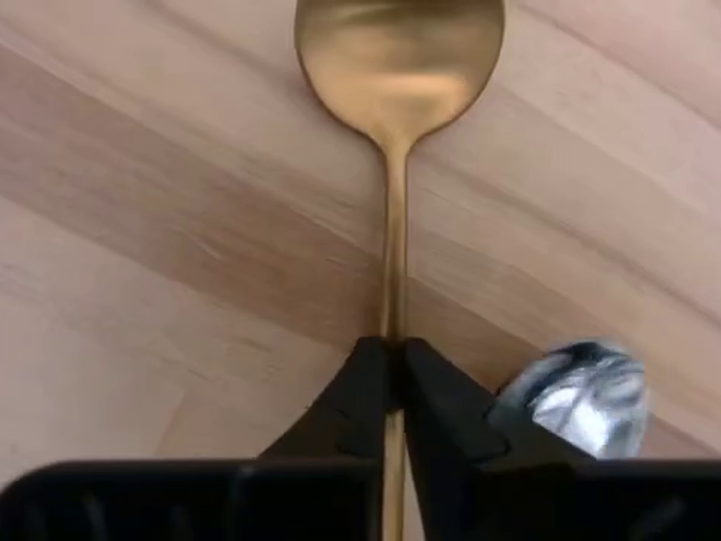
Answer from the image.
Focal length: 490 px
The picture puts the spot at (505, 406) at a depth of 7.4 cm.
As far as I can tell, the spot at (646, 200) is 10.2 cm from the camera.
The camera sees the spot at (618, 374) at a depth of 8.8 cm.
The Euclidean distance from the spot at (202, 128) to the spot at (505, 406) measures 7.4 cm.
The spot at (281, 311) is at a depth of 9.8 cm.
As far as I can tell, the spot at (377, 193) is 9.7 cm from the camera.
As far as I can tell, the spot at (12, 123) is 9.0 cm from the camera.
